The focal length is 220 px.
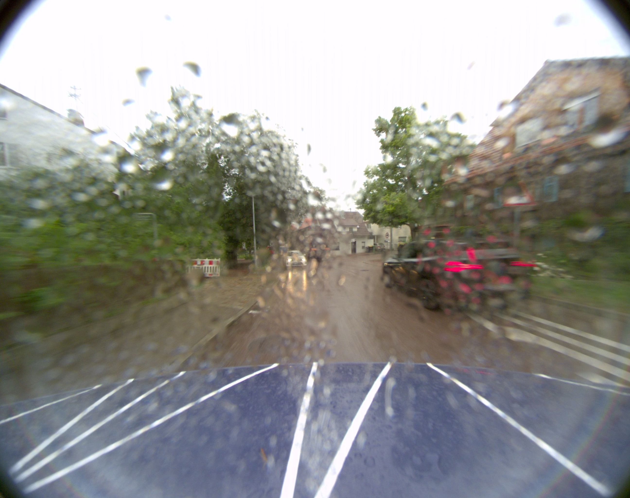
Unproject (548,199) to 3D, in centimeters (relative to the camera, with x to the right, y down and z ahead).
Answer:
(1054, -236, 1003)

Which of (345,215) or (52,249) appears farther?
(345,215)

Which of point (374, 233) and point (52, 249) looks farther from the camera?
point (374, 233)

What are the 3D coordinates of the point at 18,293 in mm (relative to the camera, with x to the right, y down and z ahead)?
(-3727, 520, 2769)

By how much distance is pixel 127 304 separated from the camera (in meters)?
4.42

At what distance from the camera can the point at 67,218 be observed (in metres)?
10.3

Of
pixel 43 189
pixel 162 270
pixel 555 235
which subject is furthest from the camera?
pixel 43 189

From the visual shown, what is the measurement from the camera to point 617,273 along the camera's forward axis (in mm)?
7333

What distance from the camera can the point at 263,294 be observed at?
8416mm

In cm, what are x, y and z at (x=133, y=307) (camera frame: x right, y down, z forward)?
(-375, 115, 453)

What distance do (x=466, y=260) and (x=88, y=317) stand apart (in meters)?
6.59

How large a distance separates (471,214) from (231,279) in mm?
15052

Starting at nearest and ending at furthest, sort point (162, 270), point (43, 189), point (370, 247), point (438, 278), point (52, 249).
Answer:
point (52, 249) < point (438, 278) < point (162, 270) < point (43, 189) < point (370, 247)

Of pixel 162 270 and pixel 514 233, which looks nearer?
pixel 162 270

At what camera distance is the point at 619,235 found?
782 centimetres

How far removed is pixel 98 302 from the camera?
12.5 ft

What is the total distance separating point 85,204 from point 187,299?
9830 millimetres

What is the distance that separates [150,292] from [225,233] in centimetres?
1323

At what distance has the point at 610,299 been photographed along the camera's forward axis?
15.4 feet

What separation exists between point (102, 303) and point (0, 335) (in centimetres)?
141

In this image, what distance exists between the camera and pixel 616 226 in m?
7.89

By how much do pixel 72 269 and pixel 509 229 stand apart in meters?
16.0

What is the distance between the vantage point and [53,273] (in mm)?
3288
